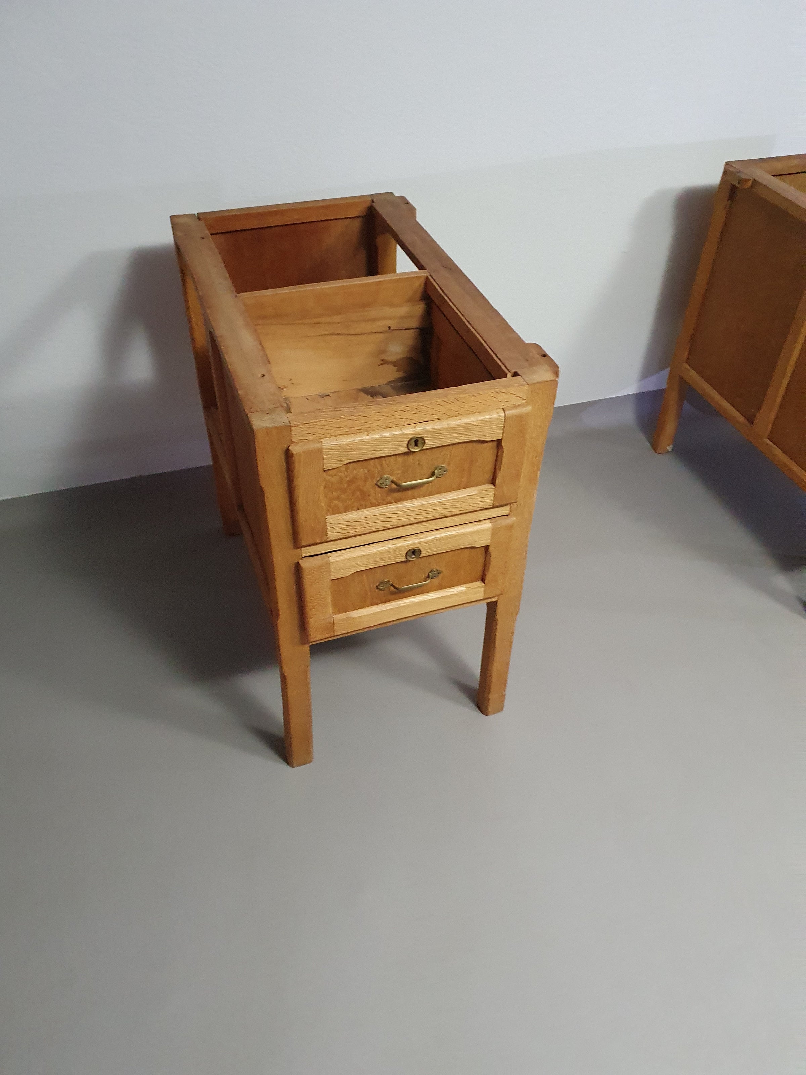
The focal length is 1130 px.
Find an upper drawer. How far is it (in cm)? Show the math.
Position in the image: (406, 474)
Edge pixels: (293, 500), (522, 448)
Apparent size = √((522 − 293)² + (500 − 448)²) = 235 px
Physical size ≈ 34.0 cm
Distance = focal length × physical size / apparent size = 1130 × 34.0 / 235 = 163.5 cm
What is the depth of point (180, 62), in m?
2.04
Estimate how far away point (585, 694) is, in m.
2.13
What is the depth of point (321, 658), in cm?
219.1
